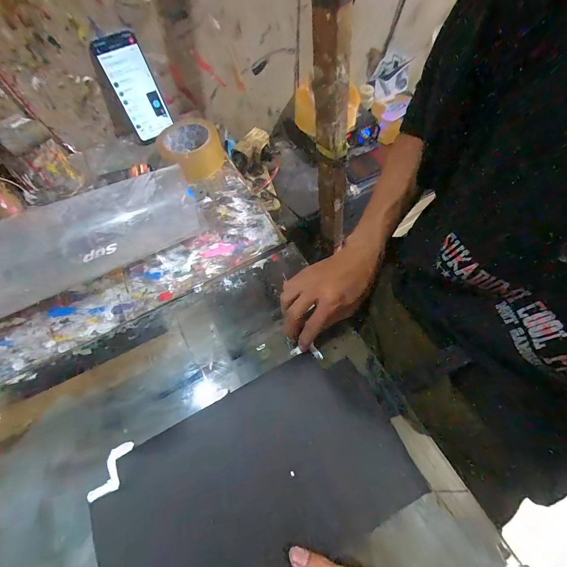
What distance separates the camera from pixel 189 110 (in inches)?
24.84

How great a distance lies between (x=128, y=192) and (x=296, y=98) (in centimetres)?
51.0

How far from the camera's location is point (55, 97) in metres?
0.510

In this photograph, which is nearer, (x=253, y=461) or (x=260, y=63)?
(x=253, y=461)

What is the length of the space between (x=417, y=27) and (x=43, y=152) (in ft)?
2.837

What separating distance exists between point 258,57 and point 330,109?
278 mm

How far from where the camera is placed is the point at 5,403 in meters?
0.366

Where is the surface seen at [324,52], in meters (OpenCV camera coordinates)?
(0.060, -0.338, 0.432)

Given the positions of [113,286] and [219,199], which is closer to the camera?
[113,286]

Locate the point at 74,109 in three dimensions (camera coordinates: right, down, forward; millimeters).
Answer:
(-382, -318, 538)

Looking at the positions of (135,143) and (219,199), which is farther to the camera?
(135,143)

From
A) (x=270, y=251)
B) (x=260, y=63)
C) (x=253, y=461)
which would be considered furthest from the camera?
(x=260, y=63)

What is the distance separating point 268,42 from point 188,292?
0.552 meters

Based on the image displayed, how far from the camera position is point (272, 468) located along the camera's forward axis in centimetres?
34.4

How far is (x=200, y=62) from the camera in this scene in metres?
0.559

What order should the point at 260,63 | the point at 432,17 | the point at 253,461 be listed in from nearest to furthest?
1. the point at 253,461
2. the point at 260,63
3. the point at 432,17

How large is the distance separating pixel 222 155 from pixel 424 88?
13.42 inches

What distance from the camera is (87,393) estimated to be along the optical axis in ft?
1.224

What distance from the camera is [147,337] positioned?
0.408 meters

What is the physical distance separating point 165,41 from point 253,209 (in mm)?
342

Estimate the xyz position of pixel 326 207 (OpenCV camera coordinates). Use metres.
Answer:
(0.093, -0.165, 0.637)

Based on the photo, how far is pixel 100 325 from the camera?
0.413 metres

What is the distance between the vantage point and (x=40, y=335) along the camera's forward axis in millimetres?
408
